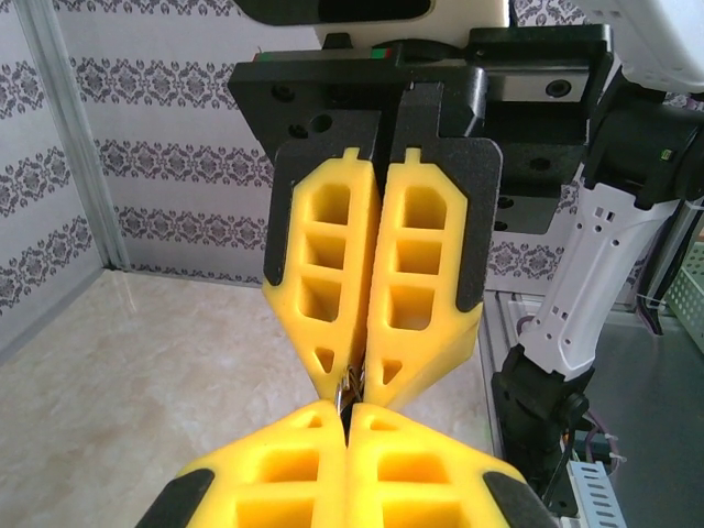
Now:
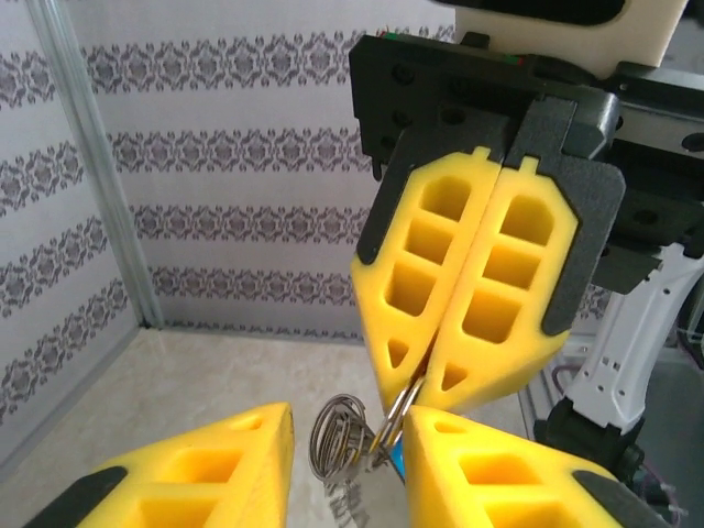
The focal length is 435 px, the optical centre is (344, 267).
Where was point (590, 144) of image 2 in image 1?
moved
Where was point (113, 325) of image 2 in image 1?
[76, 263]
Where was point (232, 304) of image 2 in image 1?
[201, 249]
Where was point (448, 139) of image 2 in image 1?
moved
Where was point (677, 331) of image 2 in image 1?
[637, 297]
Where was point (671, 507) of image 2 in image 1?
[612, 454]
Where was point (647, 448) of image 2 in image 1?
[593, 398]
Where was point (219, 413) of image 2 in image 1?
[181, 353]
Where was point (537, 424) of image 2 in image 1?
[494, 375]
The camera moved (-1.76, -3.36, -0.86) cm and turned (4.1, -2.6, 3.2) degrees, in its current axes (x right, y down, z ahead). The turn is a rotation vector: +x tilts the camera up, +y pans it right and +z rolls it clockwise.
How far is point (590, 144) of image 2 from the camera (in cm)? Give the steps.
Match in image 1: it moved, so can't triangulate
Depth by eye ~ 9.8 cm
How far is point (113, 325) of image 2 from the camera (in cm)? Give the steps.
Match in image 1: (76, 263)
Lens distortion: small
Without the rotation = (76, 263) rotated by (-4.1, 2.6, -3.2) degrees = (103, 308)
Parallax in y = 308 - 325 = -17 px
Pixels from centre = 308 - 267 = 41 px
Depth = (focal length * move down - pixels from centre * move ahead) / parallax = (435 * (-3.36) - 41 * (-0.86)) / (-17) = (-1461.6 - (-35.26)) / (-17) = -1426.34 / (-17) = 83.9 cm
